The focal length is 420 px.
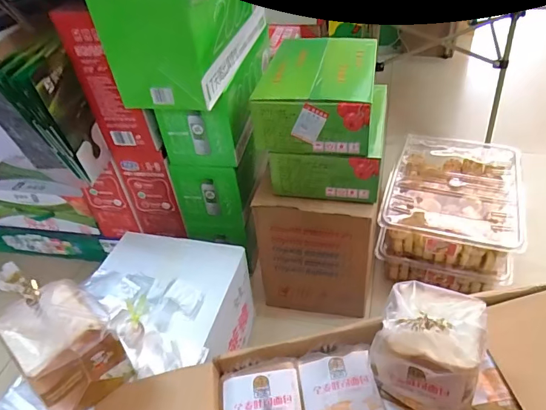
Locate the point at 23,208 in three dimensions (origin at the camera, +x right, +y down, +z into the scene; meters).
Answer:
(-0.656, 0.010, 1.178)

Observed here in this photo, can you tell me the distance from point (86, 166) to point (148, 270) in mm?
240

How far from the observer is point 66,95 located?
82.6cm

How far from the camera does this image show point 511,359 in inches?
26.15

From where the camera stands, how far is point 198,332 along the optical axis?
0.763m

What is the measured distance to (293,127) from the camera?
73.8 centimetres

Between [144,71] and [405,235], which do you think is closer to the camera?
[144,71]

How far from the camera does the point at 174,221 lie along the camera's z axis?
1.078 meters

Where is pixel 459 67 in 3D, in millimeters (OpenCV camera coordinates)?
(960, -709, 2109)

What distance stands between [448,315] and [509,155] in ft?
2.225

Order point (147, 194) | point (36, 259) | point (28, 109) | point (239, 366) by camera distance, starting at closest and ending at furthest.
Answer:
point (239, 366) → point (28, 109) → point (147, 194) → point (36, 259)

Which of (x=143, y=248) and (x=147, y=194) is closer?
(x=143, y=248)

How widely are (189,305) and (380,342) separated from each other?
1.250 ft

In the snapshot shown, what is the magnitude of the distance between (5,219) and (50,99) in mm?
592

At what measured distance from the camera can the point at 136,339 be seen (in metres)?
0.723

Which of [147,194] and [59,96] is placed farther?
[147,194]

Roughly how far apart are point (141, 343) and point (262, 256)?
30.8cm

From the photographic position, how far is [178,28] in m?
0.687

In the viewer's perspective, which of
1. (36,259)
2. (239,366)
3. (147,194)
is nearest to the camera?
(239,366)

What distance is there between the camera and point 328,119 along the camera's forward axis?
0.721 m

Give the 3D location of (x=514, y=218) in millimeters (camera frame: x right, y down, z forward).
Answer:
(525, 28, 881)

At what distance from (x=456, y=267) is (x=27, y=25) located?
3.336ft

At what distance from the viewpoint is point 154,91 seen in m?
0.761
